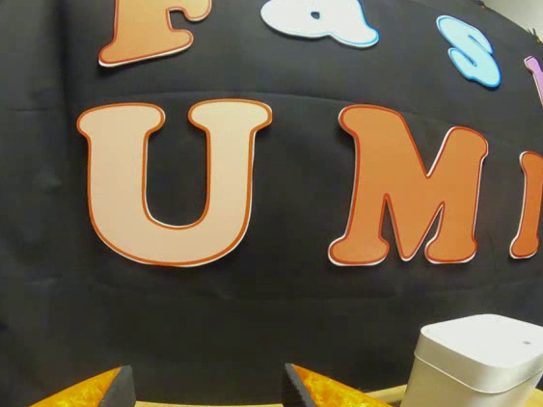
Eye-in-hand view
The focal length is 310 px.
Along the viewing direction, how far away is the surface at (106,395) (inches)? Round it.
~3 inches
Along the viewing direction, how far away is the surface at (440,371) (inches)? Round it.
~13 inches
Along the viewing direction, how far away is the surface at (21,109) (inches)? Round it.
~17 inches
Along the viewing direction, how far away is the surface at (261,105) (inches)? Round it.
~20 inches
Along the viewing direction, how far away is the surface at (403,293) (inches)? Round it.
~21 inches
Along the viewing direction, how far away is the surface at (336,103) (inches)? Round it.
~20 inches
